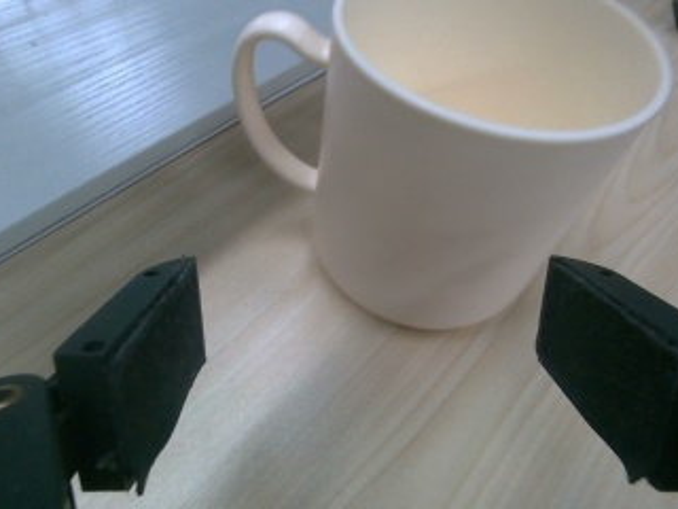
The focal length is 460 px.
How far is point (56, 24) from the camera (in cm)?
23.2
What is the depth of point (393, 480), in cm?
13.7
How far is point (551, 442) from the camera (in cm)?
14.6
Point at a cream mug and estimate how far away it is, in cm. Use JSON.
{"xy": [494, 96], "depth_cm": 16.6}
